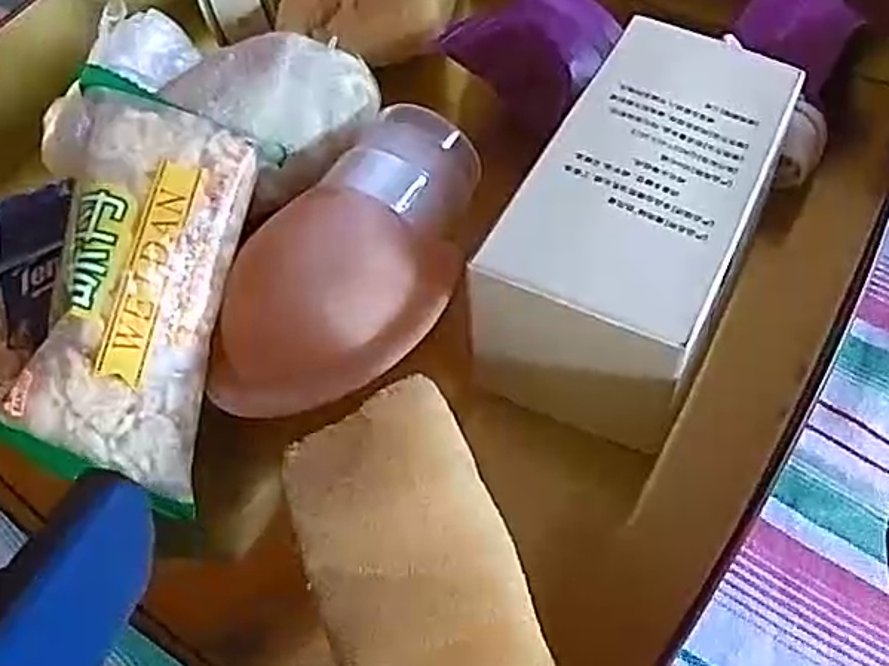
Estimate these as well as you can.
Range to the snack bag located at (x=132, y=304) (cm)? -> Around 19.5 centimeters.
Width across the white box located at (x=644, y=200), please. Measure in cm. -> The white box located at (x=644, y=200): about 5.0 centimeters.
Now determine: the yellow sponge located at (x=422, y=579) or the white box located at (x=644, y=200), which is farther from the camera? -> The white box is the farther one.
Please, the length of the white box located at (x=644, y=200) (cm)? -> About 10.5 centimeters, I think.
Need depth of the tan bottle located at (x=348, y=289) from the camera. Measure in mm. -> Approximately 207 millimeters.
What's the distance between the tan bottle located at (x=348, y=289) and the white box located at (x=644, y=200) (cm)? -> Close to 7.0 centimeters.
